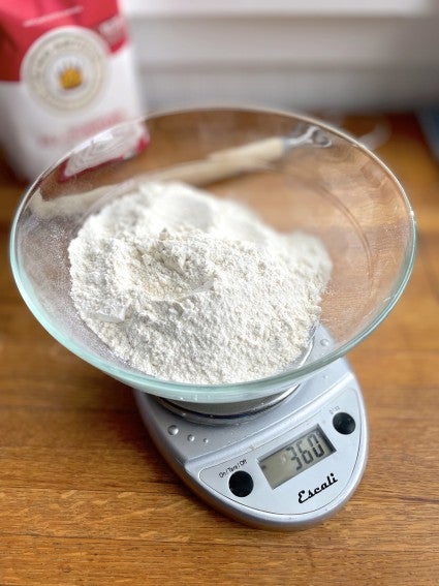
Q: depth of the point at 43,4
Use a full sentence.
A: The point at 43,4 is at a depth of 68.8 cm.
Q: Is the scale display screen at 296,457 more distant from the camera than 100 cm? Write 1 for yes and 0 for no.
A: 0
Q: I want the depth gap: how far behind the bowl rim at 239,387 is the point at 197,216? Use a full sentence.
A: The depth gap between the bowl rim at 239,387 and the farther point at 197,216 is 12.8 cm.
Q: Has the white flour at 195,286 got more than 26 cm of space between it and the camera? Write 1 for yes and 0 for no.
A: 1
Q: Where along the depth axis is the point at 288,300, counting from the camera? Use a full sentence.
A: Measured from the camera, the point at 288,300 is 58.0 cm away.
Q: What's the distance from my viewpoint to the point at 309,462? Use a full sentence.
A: Along the camera's viewing axis, the point at 309,462 is 57.6 cm out.
